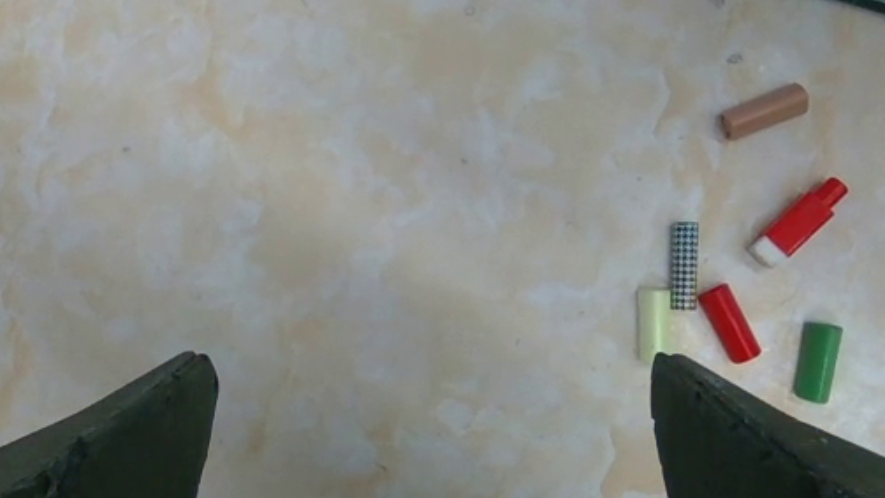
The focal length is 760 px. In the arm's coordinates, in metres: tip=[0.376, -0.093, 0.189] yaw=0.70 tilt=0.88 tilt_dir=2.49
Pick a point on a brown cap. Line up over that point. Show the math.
Brown cap: pixel (782, 102)
Going straight down, the gripper lands at: (539, 316)
Gap right in the picture: about 0.093 m
Gap up in the picture: about 0.084 m
Picture right, in the arm's axes = (cos(yaw), sin(yaw)) = (cos(0.70), sin(0.70)) = (0.765, 0.644)
Picture up, in the arm's axes = (-sin(yaw), cos(yaw)) = (-0.644, 0.765)
Move = gap right * picture right + gap up * picture up = 0.093 * (0.765, 0.644) + 0.084 * (-0.644, 0.765) = (0.017, 0.124) m
Target = tip + move = (0.376, -0.093) + (0.017, 0.124) = (0.393, 0.031) m
Length of the move = sqrt(0.017^2 + 0.124^2) = 0.125 m
Lined up to begin with (within 0.02 m)? 0.125 >= 0.02, so no
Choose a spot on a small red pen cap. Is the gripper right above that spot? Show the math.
Small red pen cap: pixel (720, 305)
Going straight down, the gripper lands at: (539, 316)
Gap right in the picture: about 0.071 m
Gap up in the picture: about 0.005 m
Picture right, in the arm's axes = (cos(yaw), sin(yaw)) = (cos(0.70), sin(0.70)) = (0.765, 0.644)
Picture up, in the arm's axes = (-sin(yaw), cos(yaw)) = (-0.644, 0.765)
Move = gap right * picture right + gap up * picture up = 0.071 * (0.765, 0.644) + 0.005 * (-0.644, 0.765) = (0.051, 0.050) m
Target = tip + move = (0.376, -0.093) + (0.051, 0.050) = (0.427, -0.043) m
Length of the move = sqrt(0.051^2 + 0.050^2) = 0.071 m
Lined up (within 0.02 m)? 0.071 >= 0.02, so no
